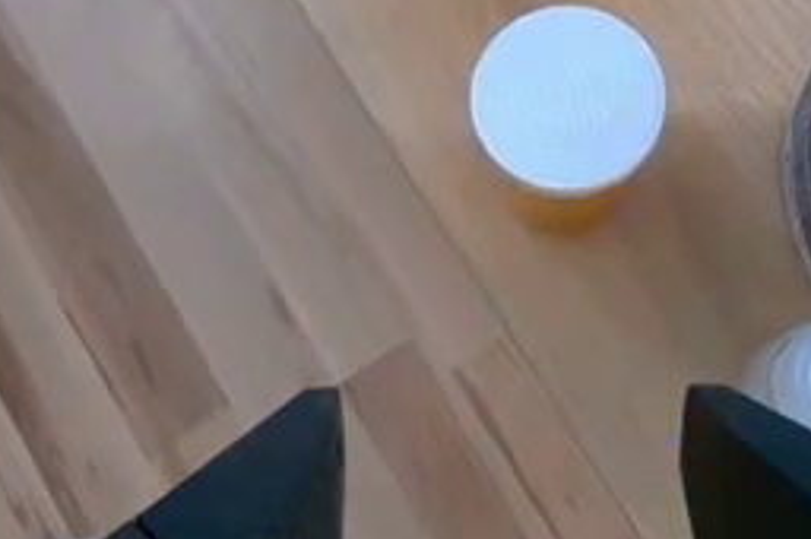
width (the white cap @ 571,77):
1.7 inches
